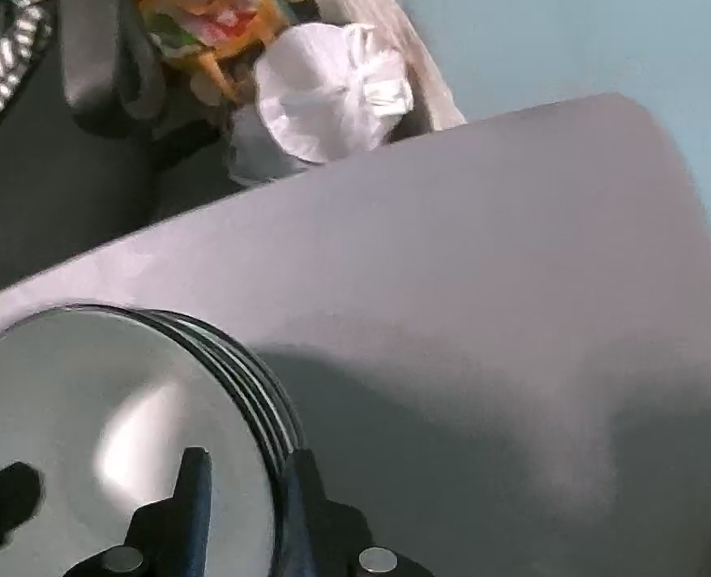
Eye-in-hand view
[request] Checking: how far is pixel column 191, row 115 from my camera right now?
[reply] 78.3cm.
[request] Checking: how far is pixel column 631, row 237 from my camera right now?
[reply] 20.2cm.
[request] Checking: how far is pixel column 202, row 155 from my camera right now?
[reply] 77.1cm.
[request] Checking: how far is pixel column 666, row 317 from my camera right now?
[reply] 19.7cm.
